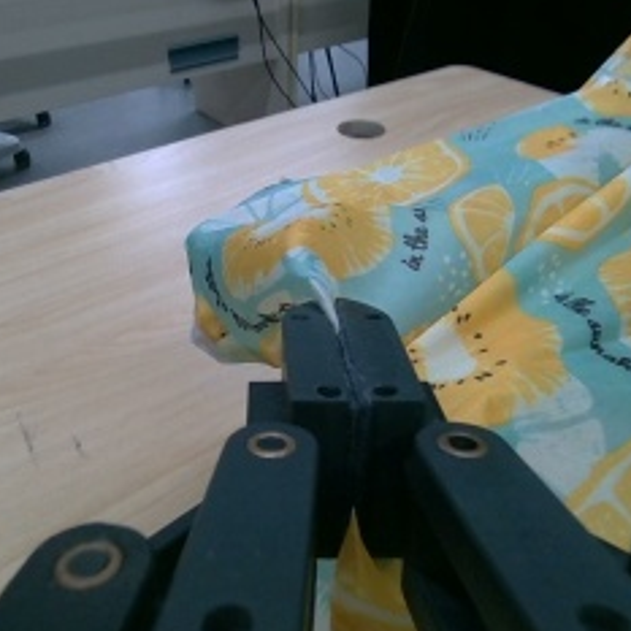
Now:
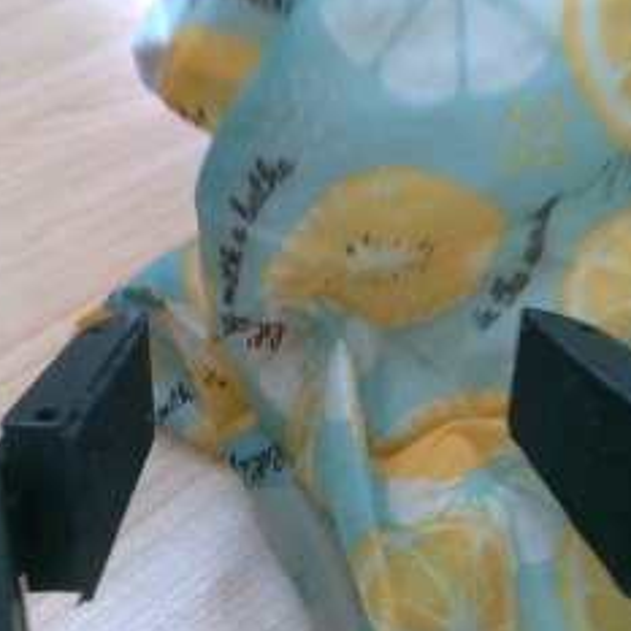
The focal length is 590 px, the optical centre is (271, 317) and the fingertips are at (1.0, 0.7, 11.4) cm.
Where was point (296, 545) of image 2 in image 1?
out of view
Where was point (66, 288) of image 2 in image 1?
[146, 464]
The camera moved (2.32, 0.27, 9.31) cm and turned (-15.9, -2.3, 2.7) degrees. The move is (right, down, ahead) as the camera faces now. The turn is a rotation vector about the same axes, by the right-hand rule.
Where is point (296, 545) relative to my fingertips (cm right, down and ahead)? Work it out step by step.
Same point in image 1: out of view, so can't triangulate
Depth ~ 14.0 cm
Right of the camera = (x - centre x) * depth / focal length = (296 - 271) * 14.0 / 590 = 0.6 cm
Down from the camera = (y - centre y) * depth / focal length = (545 - 317) * 14.0 / 590 = 5.4 cm
From the fingertips = (right, down, depth) - fingertips = (0.6, 5.4, 14.0) - (1.0, 0.7, 11.4) = (-0.4, 4.7, 2.6) cm
Between the fingers? no
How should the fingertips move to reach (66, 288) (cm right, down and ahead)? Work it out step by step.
Same point in image 1: (146, 464)
Lens distortion: small
With the camera's turn undone = (146, 464) rotated by (15.9, 2.3, -2.7) degrees = (177, 302)
Parallax in x = 177 - 66 = 111 px
Pixels from centre = 177 - 271 = -94 px
Depth = (focal length * move right - pixels from centre * move ahead) / parallax = (590 * 2.32 - (-94) * 9.31) / 111 = (1368.8 - (-875.14)) / 111 = 2243.94 / 111 = 20.2 cm
Right of the camera = (x - centre x) * depth / focal length = (66 - 271) * 20.2 / 590 = -7.0 cm
Down from the camera = (y - centre y) * depth / focal length = (288 - 317) * 20.2 / 590 = -1.0 cm
From the fingertips = (right, down, depth) - fingertips = (-7.0, -1.0, 20.2) - (1.0, 0.7, 11.4) = (-8.0, -1.7, 8.8) cm
Between the fingers? no
